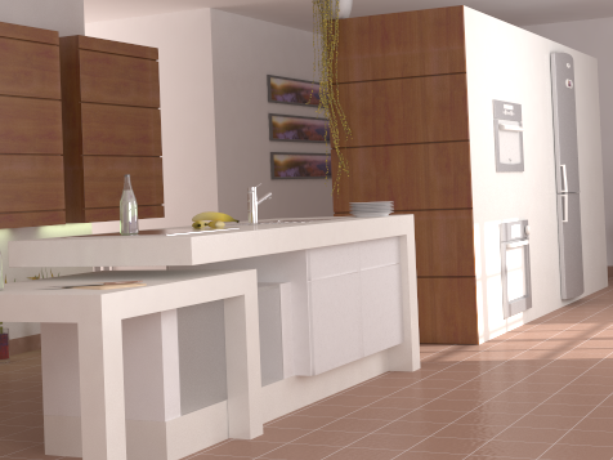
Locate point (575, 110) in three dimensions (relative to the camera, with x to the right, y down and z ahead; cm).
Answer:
(211, -94, 888)

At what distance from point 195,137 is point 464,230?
11.3ft

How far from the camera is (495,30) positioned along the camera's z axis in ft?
23.7

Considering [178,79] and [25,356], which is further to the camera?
[178,79]

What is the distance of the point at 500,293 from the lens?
23.4 ft

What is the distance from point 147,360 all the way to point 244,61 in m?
6.10

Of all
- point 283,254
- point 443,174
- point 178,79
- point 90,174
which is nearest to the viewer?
point 283,254

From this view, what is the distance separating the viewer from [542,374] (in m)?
5.61

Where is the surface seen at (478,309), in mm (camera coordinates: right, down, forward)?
(1013, 468, 6748)

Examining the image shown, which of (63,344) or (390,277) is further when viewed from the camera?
(390,277)

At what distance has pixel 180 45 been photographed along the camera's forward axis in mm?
9552

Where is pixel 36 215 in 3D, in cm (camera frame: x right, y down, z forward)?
(-161, -9, 686)

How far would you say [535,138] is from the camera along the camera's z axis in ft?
26.3

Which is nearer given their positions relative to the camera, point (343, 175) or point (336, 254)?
point (336, 254)

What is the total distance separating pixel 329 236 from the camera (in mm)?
5015

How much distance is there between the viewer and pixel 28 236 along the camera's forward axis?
7359mm

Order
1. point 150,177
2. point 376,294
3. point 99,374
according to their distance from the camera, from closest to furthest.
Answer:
point 99,374 < point 376,294 < point 150,177

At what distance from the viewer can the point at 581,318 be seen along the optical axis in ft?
25.4

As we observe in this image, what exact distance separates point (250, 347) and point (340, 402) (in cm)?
82

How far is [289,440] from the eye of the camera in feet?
14.4

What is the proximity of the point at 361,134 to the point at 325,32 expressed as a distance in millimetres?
671

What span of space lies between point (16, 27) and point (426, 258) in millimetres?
2792

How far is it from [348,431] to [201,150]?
5307 millimetres
